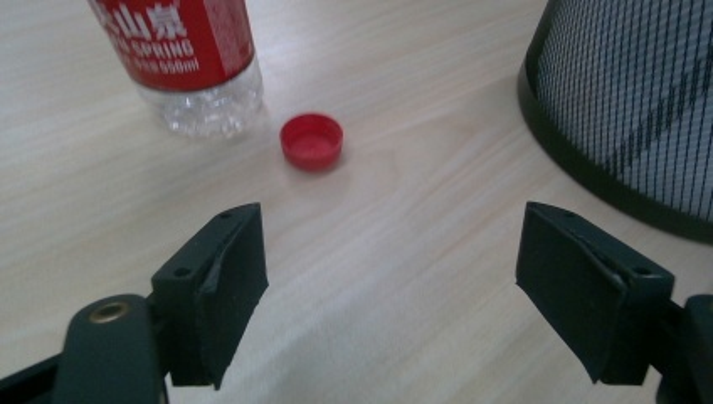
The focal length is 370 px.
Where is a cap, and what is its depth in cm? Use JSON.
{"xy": [310, 142], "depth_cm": 20.1}
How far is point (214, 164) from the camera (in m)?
0.19
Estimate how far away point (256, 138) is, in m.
0.20
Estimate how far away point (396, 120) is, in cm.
21.7
